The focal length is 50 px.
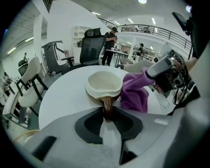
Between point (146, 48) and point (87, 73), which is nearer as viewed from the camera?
point (87, 73)

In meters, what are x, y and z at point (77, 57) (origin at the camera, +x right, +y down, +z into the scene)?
(-1.421, -1.263, 2.047)

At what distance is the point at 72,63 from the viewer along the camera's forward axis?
0.796 meters

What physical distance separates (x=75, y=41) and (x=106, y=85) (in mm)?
3066

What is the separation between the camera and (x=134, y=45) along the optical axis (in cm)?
328.5

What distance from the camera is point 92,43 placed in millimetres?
717

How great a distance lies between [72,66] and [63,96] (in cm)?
94.0

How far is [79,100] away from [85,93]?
0.111 ft

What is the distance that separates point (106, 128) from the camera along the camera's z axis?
3.66 inches

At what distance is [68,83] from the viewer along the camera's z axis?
0.188 m

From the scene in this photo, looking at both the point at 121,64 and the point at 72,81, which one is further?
the point at 121,64

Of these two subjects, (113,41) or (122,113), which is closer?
(122,113)

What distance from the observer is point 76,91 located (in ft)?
0.553

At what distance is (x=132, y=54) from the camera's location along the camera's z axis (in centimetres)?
376.3

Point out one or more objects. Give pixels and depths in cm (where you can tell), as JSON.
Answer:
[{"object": "black office chair", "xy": [93, 45], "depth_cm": 73.0}, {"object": "table", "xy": [65, 95], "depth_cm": 14.3}, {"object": "cloth", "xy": [134, 93]}, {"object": "mug", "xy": [103, 86]}]

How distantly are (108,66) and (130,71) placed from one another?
0.406 meters

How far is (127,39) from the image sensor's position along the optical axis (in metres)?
3.708

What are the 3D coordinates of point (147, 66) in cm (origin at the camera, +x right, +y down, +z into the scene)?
(51.9, -22.1, 51.9)
